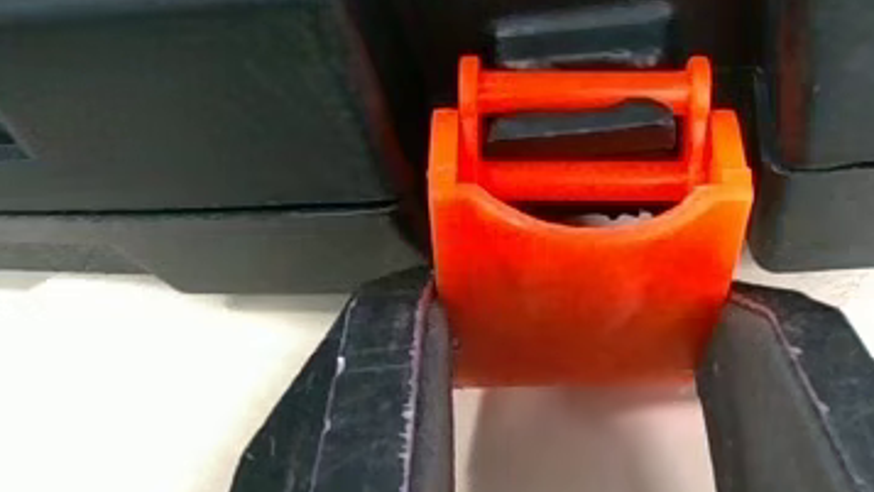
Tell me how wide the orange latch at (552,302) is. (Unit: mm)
It's about 25 mm across.
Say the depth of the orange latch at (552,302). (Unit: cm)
Around 8.5 cm.
